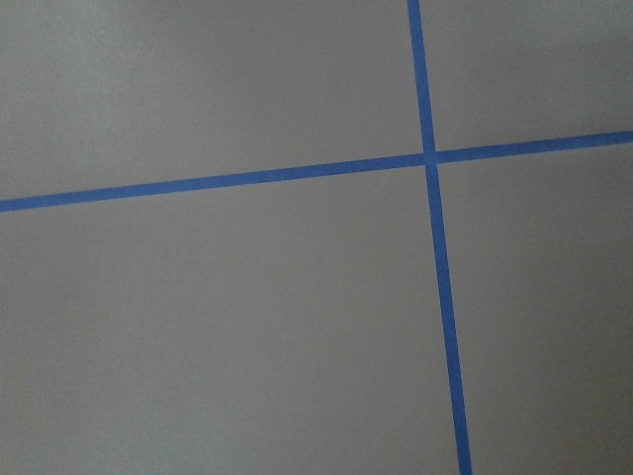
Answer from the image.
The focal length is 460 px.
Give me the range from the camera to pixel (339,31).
~15.2 inches
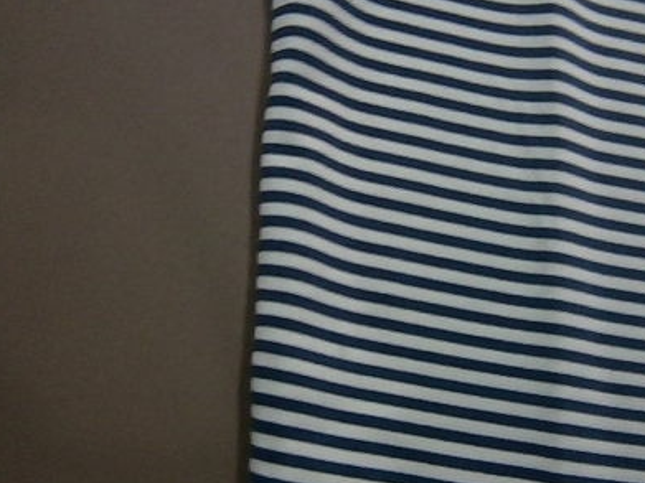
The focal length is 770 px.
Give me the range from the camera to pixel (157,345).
~7.4 inches
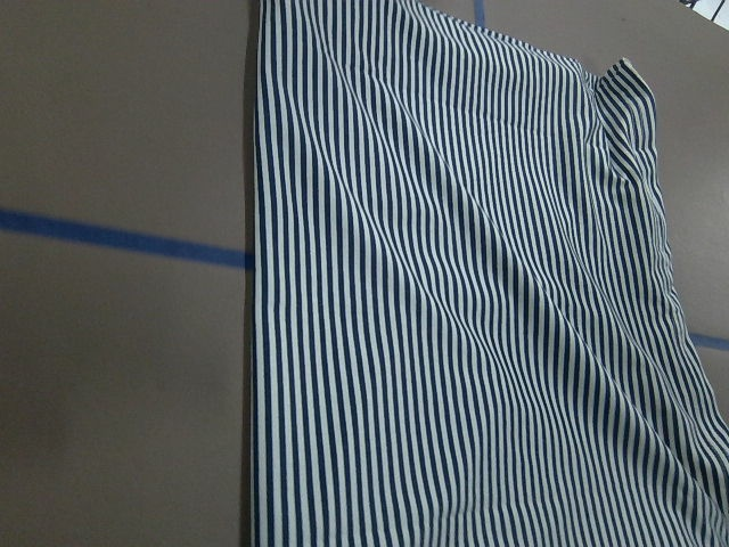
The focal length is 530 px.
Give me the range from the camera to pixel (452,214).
~13.6 inches
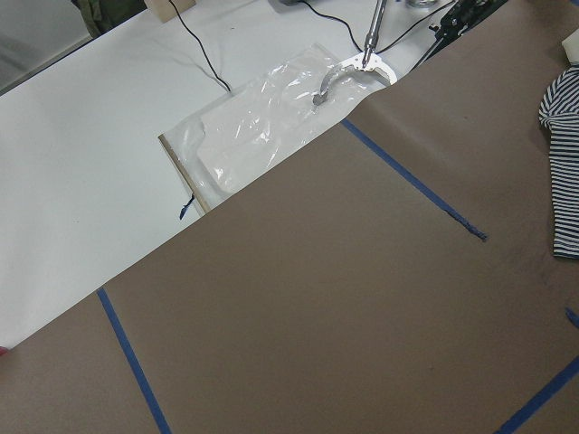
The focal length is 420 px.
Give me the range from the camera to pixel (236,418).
~17.3 inches
